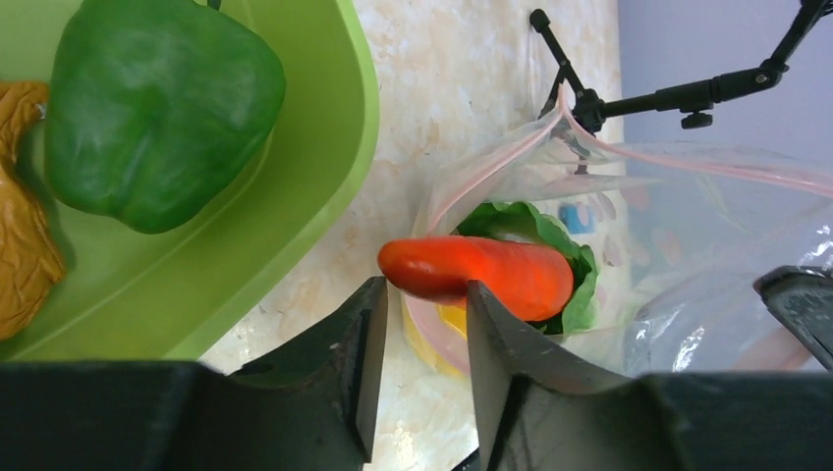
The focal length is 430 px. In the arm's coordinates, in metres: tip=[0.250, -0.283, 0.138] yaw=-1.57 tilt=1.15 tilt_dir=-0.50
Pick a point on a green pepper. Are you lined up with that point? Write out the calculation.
Green pepper: pixel (169, 83)
Where the gripper would land if lowered straight down: (423, 290)
Offset right in the image ≈ -0.067 m
Offset up in the image ≈ 0.070 m
Image right, in the arm's axes = (cos(yaw), sin(yaw)) = (cos(-1.57), sin(-1.57)) = (0.001, -1.000)
Image up, in the arm's axes = (-sin(yaw), cos(yaw)) = (1.000, 0.001)
Move = offset right * image right + offset up * image up = -0.067 * (0.001, -1.000) + 0.070 * (1.000, 0.001) = (0.070, 0.067) m
New position = tip + move = (0.250, -0.283) + (0.070, 0.067) = (0.320, -0.216) m
Length of the move = sqrt(0.070^2 + 0.067^2) = 0.097 m
Lined up (within 0.02 m)? 0.097 >= 0.02, so no
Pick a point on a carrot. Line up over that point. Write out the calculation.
Carrot: pixel (429, 265)
Where the gripper would land if lowered straight down: (423, 290)
Offset right in the image ≈ -0.007 m
Offset up in the image ≈ 0.009 m
Image right, in the arm's axes = (cos(yaw), sin(yaw)) = (cos(-1.57), sin(-1.57)) = (0.001, -1.000)
Image up, in the arm's axes = (-sin(yaw), cos(yaw)) = (1.000, 0.001)
Move = offset right * image right + offset up * image up = -0.007 * (0.001, -1.000) + 0.009 * (1.000, 0.001) = (0.009, 0.007) m
New position = tip + move = (0.250, -0.283) + (0.009, 0.007) = (0.259, -0.276) m
Length of the move = sqrt(0.009^2 + 0.007^2) = 0.011 m
Already lined up (within 0.02 m)? 0.011 < 0.02, so yes
